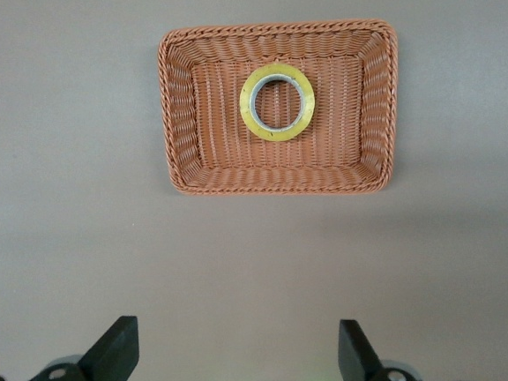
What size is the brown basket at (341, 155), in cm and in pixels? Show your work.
Real size ≈ 34.6 cm
Opposite edges: (162, 106), (395, 106)
Size in pixels = 395 - 162 = 233 px
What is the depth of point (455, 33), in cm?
52.0
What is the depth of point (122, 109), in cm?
58.5
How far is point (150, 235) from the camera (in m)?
0.636
